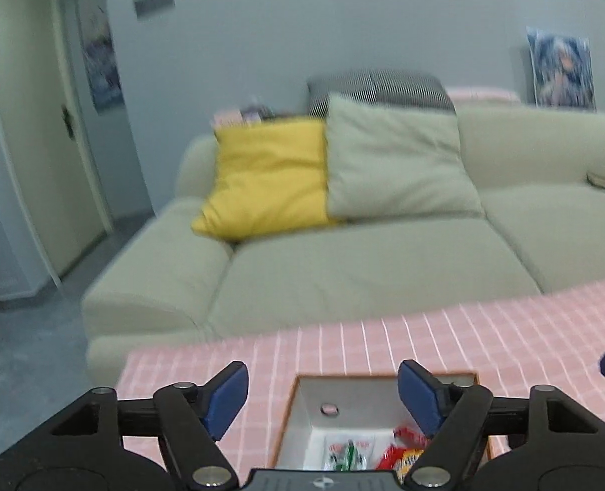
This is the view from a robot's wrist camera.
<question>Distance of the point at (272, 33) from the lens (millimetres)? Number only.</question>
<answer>1242</answer>
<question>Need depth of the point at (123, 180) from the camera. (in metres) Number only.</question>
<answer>2.559</answer>
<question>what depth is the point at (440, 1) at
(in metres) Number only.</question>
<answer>1.131</answer>
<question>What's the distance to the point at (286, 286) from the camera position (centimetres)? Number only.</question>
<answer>80.8</answer>
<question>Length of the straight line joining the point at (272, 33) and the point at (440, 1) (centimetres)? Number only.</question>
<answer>64.9</answer>
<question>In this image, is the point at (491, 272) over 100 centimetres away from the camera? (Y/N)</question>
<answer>N</answer>
